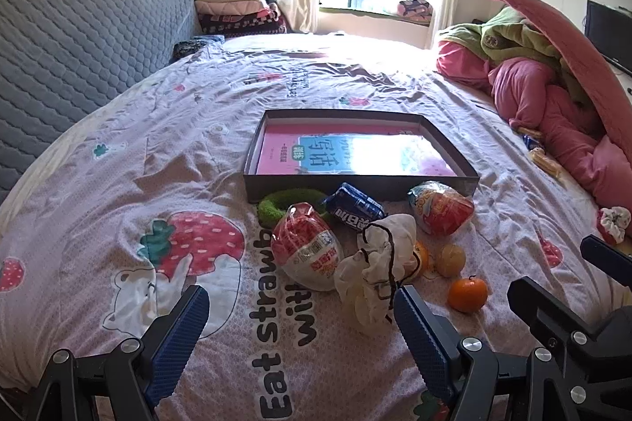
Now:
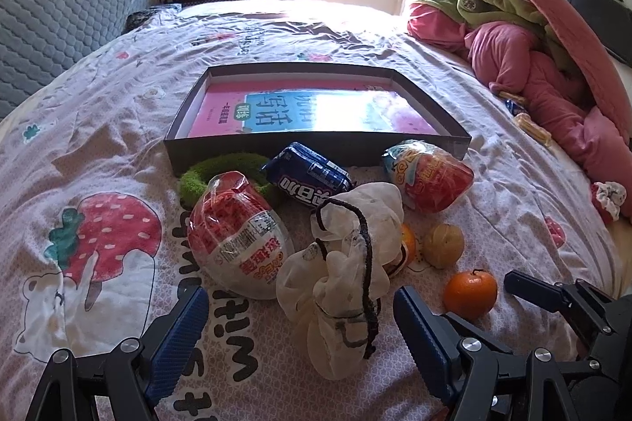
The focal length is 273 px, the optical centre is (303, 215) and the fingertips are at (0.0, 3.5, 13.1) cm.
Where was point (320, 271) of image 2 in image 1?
[364, 266]
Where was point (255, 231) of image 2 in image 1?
[321, 242]
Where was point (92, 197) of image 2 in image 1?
[180, 213]
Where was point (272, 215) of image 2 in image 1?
[331, 233]
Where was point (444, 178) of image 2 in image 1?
[451, 210]
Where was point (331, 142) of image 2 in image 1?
[371, 182]
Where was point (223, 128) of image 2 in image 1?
[284, 166]
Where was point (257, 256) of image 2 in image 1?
[323, 259]
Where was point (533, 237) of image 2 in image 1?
[528, 257]
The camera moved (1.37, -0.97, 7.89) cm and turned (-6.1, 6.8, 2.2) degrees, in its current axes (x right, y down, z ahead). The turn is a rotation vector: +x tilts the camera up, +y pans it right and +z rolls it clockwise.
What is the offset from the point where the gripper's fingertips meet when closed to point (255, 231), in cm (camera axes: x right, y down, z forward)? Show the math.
Match in image 1: (321, 242)
Lens distortion: small
Without the rotation = (321, 242) rotated by (6.1, -6.8, -2.2) degrees = (289, 213)
Shift in x = 289 - 255 = 34 px
Pixels from centre = 289 - 303 = -14 px
Depth = (focal length * move right - pixels from centre * move ahead) / shift = (273 * 1.37 - (-14) * 7.89) / 34 = (374.01 - (-110.46)) / 34 = 484.47 / 34 = 14.2 cm
Right of the camera = (x - centre x) * depth / focal length = (255 - 303) * 14.2 / 273 = -2.5 cm
Down from the camera = (y - centre y) * depth / focal length = (231 - 215) * 14.2 / 273 = 0.8 cm
Offset = (right, down, depth) - fingertips = (-2.5, 0.8, 14.2) - (0.0, 3.5, 13.1) = (-2.5, -2.7, 1.1) cm
Is that point where the fingertips would close? no
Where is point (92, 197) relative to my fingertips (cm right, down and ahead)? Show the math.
Match in image 1: (180, 213)
Lens distortion: too large to triangulate
Estimated depth: about 18.4 cm
Right of the camera: about -18.4 cm
Down from the camera: about -1.5 cm
Offset = (right, down, depth) - fingertips = (-18.4, -1.5, 18.4) - (0.0, 3.5, 13.1) = (-18.4, -5.0, 5.3) cm
Is that point where the fingertips would close? no
